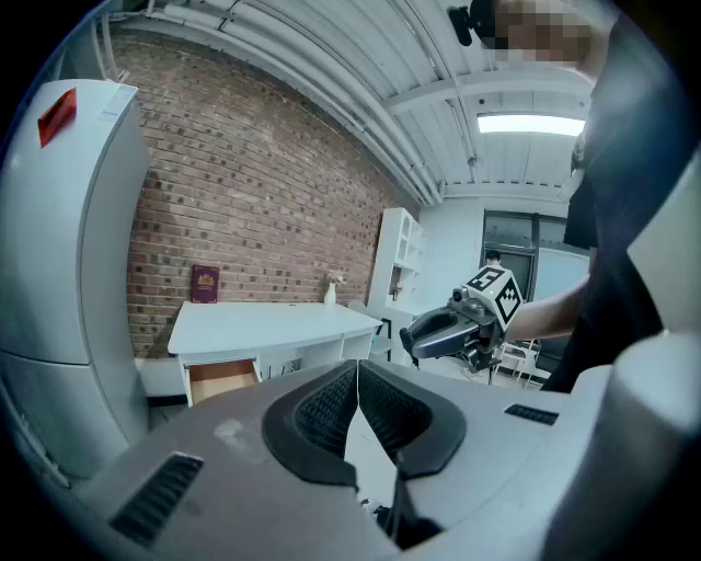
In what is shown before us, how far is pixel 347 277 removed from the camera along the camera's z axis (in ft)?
5.605

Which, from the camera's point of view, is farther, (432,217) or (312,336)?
(432,217)

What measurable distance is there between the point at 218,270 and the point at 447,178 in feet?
10.599

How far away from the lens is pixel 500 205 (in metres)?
2.121

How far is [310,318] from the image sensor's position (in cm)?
102.7

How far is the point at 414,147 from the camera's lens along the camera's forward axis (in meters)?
1.710

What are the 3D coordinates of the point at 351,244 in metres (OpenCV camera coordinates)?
(-0.029, -0.374, 1.655)

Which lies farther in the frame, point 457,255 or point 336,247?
point 457,255

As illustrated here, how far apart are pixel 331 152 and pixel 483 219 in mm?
2624

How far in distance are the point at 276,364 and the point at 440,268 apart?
269.2cm

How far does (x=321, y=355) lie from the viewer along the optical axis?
1.119m

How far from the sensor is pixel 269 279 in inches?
43.42

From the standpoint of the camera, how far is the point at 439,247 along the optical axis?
2651 millimetres

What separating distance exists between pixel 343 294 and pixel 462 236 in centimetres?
228.3

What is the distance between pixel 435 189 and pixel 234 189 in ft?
8.149

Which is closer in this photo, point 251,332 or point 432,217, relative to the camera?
point 251,332

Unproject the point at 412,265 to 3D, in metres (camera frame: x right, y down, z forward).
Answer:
(0.828, -0.227, 2.268)

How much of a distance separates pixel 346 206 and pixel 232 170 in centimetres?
101.2

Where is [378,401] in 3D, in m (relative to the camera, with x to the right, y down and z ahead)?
(0.014, 0.071, 0.085)

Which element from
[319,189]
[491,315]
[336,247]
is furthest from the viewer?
[336,247]

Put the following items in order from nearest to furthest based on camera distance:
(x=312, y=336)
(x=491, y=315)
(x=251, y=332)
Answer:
(x=491, y=315) → (x=251, y=332) → (x=312, y=336)

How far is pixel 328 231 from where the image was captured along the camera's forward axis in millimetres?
1415

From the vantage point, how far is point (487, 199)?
222.2 cm
